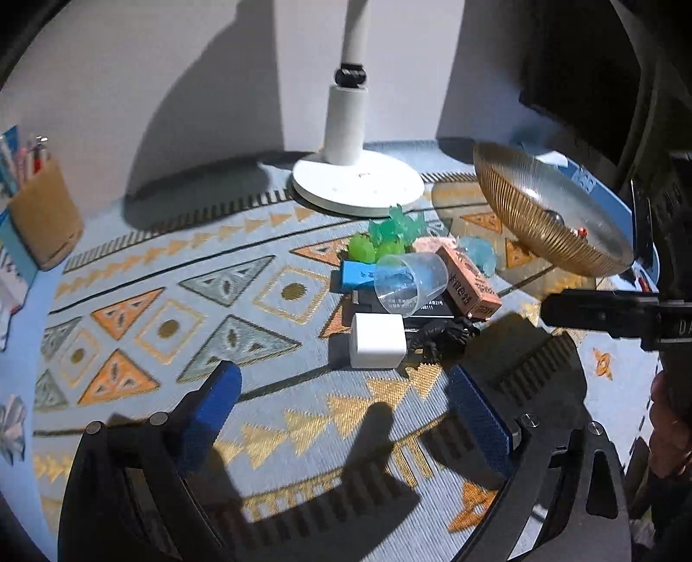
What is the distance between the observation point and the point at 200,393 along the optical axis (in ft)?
0.262

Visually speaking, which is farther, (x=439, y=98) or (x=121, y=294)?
(x=439, y=98)

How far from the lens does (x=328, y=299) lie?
190 mm

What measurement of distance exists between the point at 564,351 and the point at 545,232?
10.9 cm

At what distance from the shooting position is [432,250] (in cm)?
21.8

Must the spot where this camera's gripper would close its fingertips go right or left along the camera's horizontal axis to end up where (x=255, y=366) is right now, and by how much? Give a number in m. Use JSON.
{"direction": "left", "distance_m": 0.053}

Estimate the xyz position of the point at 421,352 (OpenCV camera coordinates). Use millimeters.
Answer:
(52, 42, 168)

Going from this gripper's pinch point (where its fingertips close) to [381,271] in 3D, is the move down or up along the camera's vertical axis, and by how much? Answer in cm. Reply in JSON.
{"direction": "up", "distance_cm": 4.7}

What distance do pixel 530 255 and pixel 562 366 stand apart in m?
0.143

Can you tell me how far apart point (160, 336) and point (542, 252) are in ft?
1.143

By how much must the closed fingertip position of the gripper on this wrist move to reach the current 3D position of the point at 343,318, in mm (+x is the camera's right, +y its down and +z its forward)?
(1, -14, 50)

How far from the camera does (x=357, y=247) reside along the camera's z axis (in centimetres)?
20.3

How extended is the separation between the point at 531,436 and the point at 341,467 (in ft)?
0.324

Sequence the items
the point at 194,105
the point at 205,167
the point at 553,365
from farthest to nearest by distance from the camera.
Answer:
the point at 205,167, the point at 194,105, the point at 553,365

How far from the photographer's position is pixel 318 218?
9.95 inches

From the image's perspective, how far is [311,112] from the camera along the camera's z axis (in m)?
0.301

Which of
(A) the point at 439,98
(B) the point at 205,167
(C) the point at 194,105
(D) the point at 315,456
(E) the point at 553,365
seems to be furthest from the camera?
(A) the point at 439,98

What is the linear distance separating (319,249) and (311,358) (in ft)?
0.330

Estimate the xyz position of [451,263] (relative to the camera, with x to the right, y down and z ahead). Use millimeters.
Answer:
(78, -18, 180)

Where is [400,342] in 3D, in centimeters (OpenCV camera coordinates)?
(3.2, 2.9, 14.2)

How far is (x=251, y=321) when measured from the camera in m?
0.173

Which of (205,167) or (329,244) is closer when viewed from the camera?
(329,244)

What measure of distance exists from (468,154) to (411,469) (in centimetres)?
51.1

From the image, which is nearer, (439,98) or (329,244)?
(329,244)

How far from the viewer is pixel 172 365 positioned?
0.473 ft

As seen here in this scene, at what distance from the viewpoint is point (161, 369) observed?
0.141 metres

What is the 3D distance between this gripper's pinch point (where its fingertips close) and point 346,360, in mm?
32
